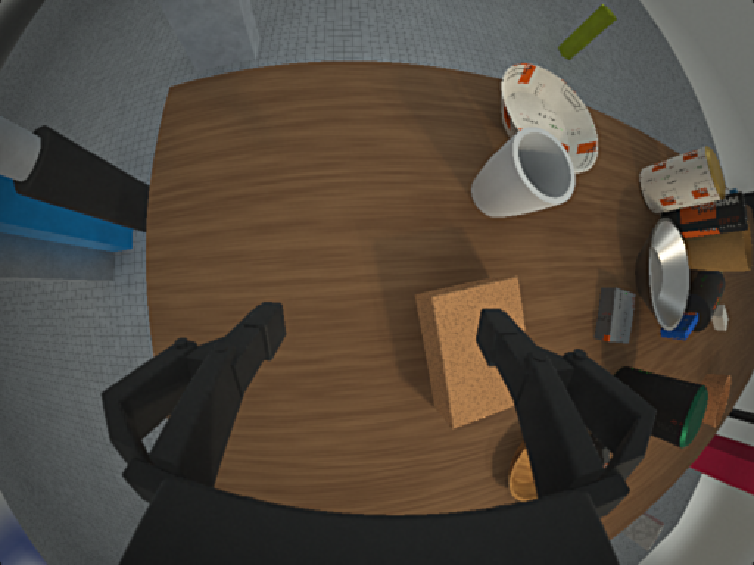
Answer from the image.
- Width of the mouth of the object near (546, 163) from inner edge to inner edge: 4.6 cm
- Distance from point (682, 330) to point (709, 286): 11.2 cm
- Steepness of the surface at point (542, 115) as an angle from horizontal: 0°
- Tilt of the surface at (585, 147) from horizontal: 61°
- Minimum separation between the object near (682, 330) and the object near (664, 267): 2.3 cm
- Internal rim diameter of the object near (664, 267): 12.9 cm
